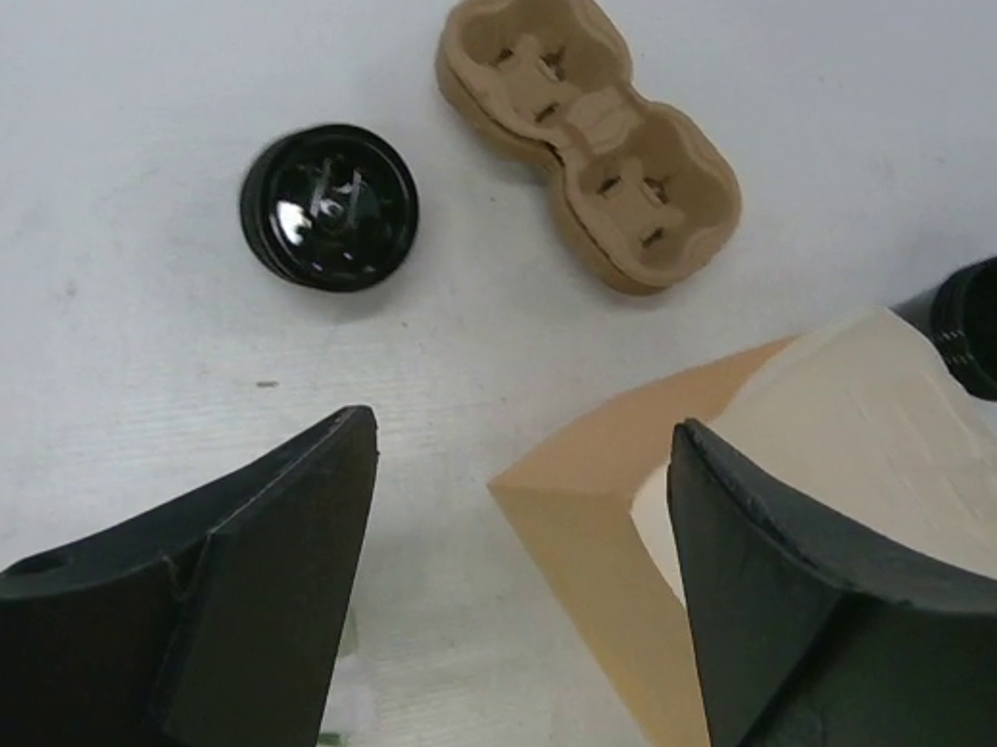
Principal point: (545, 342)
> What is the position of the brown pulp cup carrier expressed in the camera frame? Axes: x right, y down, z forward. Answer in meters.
(-0.007, -0.183, 0.496)
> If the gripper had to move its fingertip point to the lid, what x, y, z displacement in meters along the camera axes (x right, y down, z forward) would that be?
(-0.113, -0.098, 0.262)
